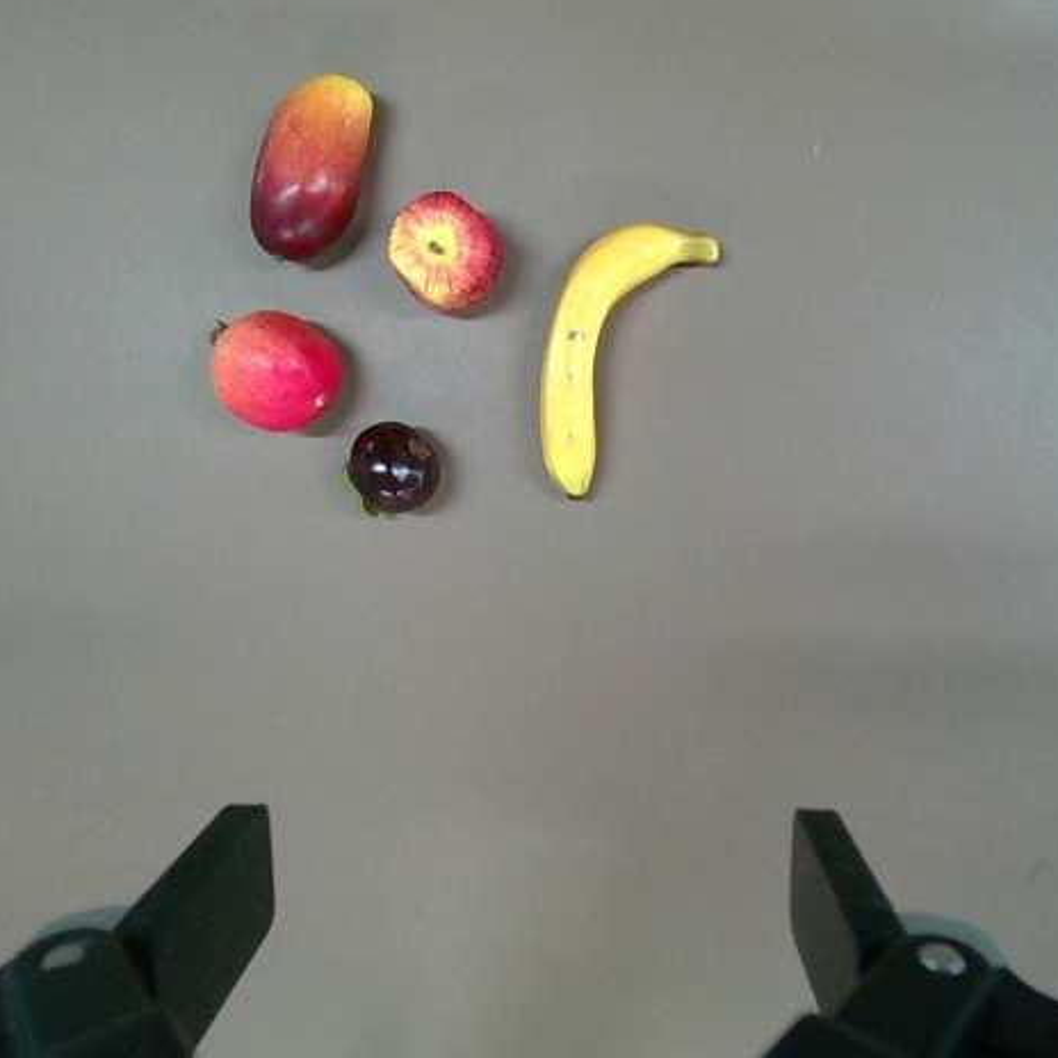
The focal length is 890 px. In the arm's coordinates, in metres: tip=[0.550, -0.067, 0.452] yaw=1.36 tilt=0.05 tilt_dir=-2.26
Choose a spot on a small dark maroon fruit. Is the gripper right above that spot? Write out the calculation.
Small dark maroon fruit: pixel (393, 470)
Where the gripper would land: (602, 566)
Offset right in the picture ≈ -0.133 m
Offset up in the picture ≈ 0.070 m
Picture right, in the arm's axes = (cos(yaw), sin(yaw)) = (cos(1.36), sin(1.36)) = (0.209, 0.978)
Picture up, in the arm's axes = (-sin(yaw), cos(yaw)) = (-0.978, 0.209)
Move = offset right × picture right + offset up × picture up = -0.133 × (0.209, 0.978) + 0.070 × (-0.978, 0.209) = (-0.096, -0.115) m
Target = tip + move = (0.550, -0.067) + (-0.096, -0.115) = (0.454, -0.182) m
Distance to move = √((-0.096)² + (-0.115)²) = 0.150 m
Lined up (within 0.02 m)? 0.150 ≥ 0.02, so no
